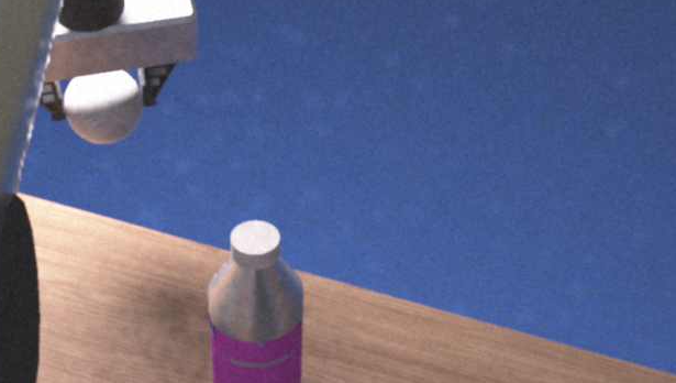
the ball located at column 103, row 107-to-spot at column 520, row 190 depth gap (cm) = 123
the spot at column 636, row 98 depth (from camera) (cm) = 223
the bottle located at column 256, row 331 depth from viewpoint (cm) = 68
